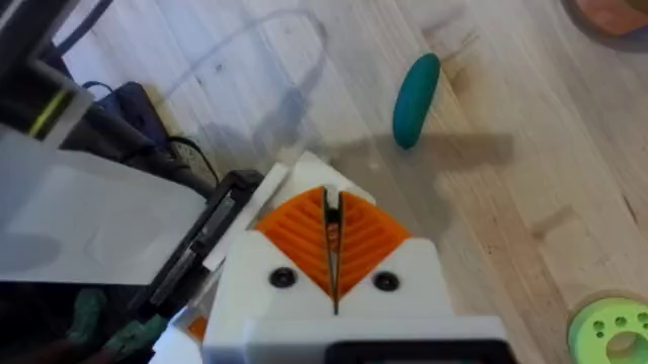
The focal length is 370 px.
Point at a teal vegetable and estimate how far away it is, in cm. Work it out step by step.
Position in the image: (415, 99)
Opposite edges: (398, 145), (430, 53)
Size in the image = sqrt((430 - 398)**2 + (145 - 53)**2) = 97 px
Actual size ~ 8.9 cm
Depth = focal length * actual size / size in the image = 370 * 8.9 / 97 = 33.9 cm
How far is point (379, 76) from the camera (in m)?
0.374
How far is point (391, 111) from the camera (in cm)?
37.5
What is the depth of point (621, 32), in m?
0.309
